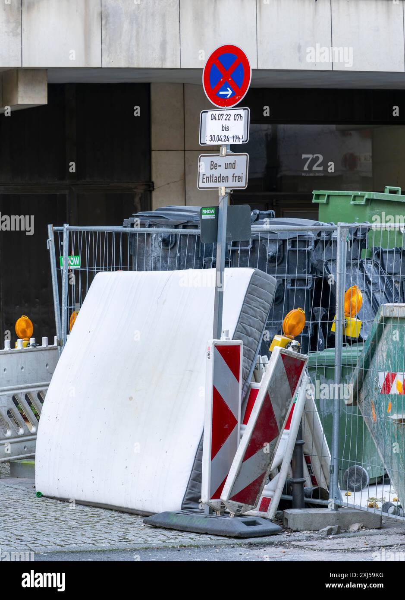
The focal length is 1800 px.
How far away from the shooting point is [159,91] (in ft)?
93.6

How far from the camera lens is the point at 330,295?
51.8 feet

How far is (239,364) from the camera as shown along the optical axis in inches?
506

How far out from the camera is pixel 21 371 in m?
17.7

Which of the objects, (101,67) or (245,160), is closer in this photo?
(245,160)

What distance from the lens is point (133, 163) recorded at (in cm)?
2853

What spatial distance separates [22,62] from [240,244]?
7.30m

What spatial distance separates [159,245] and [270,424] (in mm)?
6409

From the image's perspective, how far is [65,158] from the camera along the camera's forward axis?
92.2ft

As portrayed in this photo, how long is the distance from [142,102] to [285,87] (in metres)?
2.45

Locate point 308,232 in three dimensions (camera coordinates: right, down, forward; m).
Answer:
(0.99, -0.63, 16.80)

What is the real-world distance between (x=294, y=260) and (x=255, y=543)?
17.2 ft

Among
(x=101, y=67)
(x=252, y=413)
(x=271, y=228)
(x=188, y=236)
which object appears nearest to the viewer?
(x=252, y=413)

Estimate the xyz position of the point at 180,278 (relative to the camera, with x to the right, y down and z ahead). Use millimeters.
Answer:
(-185, -180, 14867)

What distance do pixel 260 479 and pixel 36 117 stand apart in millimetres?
16070

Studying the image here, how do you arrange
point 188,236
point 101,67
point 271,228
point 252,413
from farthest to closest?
point 101,67, point 188,236, point 271,228, point 252,413

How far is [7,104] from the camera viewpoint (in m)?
25.1

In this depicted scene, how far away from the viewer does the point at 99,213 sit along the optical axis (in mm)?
28484

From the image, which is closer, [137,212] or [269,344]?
[269,344]

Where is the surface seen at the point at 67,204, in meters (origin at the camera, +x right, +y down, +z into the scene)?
(-2.12, -1.49, 28.20)

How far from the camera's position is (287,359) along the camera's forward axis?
12672 mm

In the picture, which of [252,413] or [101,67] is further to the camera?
[101,67]

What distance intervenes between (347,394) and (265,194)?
1688cm
